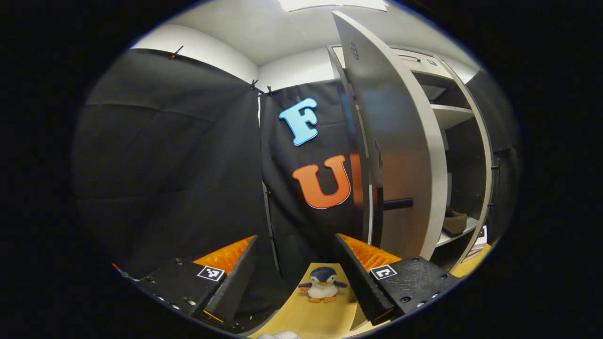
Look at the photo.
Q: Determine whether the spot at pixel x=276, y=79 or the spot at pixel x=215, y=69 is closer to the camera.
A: Pretty sure it's the spot at pixel x=215, y=69.
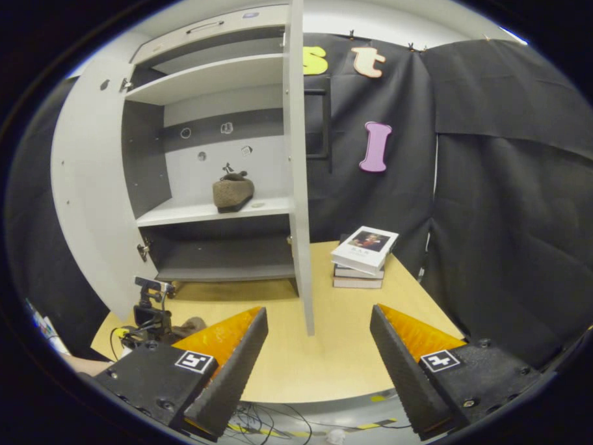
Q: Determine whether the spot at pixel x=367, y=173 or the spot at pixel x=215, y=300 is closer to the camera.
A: Pretty sure it's the spot at pixel x=215, y=300.
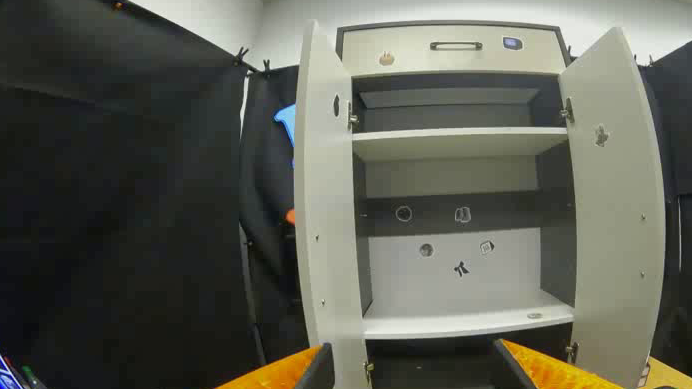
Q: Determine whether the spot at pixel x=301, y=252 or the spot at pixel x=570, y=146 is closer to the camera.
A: Pretty sure it's the spot at pixel x=301, y=252.
